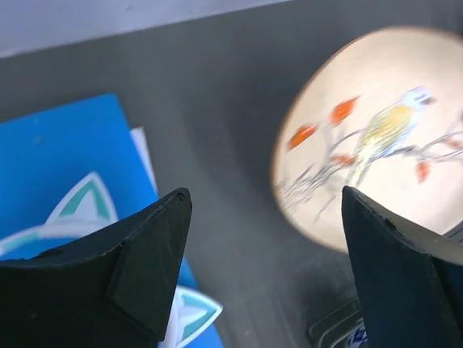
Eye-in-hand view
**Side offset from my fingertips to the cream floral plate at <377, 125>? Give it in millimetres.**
Roughly 94 millimetres right for the cream floral plate at <377, 125>.

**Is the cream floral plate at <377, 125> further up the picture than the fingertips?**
Yes.

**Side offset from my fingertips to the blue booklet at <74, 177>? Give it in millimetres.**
Roughly 171 millimetres left for the blue booklet at <74, 177>.

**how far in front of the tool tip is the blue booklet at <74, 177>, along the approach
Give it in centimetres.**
The blue booklet at <74, 177>: 8.3 centimetres.

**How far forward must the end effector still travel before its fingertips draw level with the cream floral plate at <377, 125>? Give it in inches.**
4.2 inches along the approach axis.

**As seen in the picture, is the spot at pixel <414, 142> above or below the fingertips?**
The spot at pixel <414, 142> appears above the fingertips in the picture.

